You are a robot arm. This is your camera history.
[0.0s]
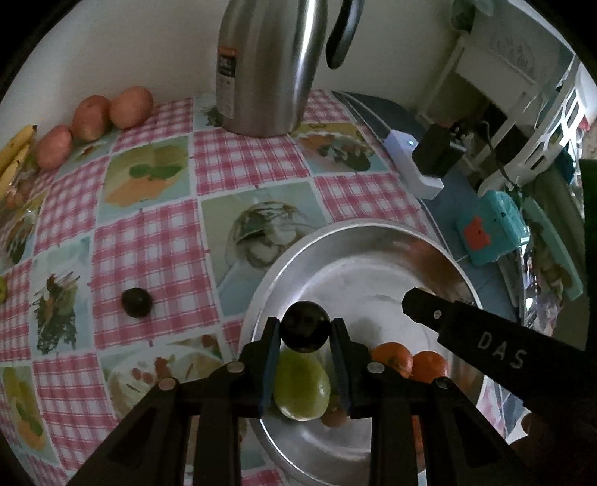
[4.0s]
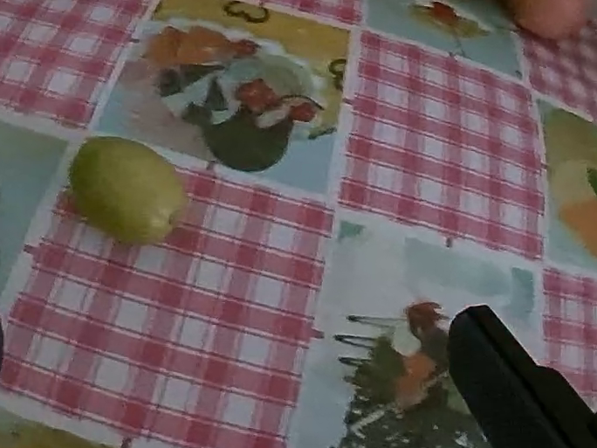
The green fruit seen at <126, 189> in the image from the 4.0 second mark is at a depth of 20.1 cm.
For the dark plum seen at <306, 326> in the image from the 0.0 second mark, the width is 2.6 cm.
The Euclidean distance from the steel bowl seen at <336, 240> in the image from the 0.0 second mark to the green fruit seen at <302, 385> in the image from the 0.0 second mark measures 11.2 cm.
